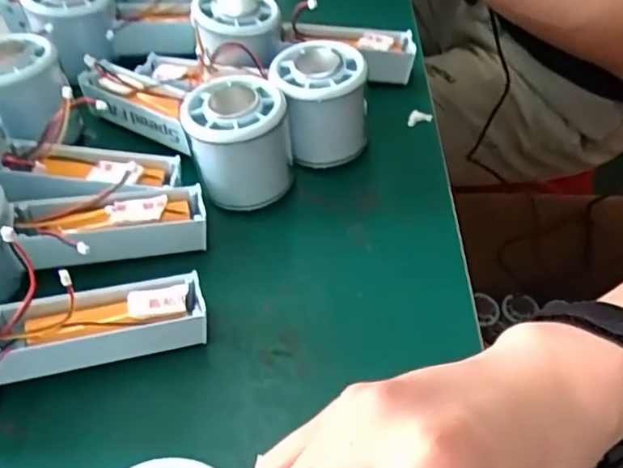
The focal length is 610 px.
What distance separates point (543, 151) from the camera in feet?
2.384

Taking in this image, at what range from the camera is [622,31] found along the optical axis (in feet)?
1.710

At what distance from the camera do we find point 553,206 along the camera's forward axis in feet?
2.738

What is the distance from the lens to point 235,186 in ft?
1.121

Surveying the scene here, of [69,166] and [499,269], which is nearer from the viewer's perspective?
[69,166]

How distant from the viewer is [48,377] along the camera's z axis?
0.282 m

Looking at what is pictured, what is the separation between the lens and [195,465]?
0.214 meters

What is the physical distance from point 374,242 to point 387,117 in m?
0.119

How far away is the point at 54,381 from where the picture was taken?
28.3 cm

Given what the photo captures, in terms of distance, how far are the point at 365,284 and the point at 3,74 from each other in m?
0.234

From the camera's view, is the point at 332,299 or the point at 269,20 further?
the point at 269,20

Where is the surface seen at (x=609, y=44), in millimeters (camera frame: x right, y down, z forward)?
(255, -162, 526)

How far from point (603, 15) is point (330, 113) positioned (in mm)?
312

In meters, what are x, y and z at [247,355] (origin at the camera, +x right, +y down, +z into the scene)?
(-0.032, 0.060, 0.305)

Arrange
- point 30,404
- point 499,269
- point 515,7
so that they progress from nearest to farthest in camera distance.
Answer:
point 30,404 < point 515,7 < point 499,269

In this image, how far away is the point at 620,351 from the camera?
0.773 ft

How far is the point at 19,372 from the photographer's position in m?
0.276

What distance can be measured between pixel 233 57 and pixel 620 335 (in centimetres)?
27.0

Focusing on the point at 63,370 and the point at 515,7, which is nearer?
the point at 63,370

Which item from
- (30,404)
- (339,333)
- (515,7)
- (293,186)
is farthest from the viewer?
(515,7)

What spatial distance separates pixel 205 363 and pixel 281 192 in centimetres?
11.1

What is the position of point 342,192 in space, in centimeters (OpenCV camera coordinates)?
(1.9, -2.6, 38.0)
